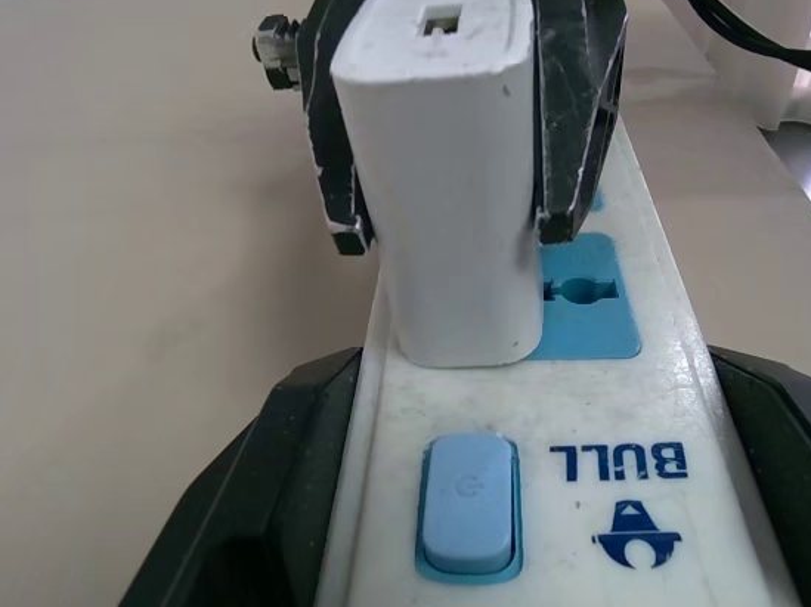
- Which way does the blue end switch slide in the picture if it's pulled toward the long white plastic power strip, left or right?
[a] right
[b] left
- a
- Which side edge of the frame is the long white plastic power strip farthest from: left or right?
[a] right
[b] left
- b
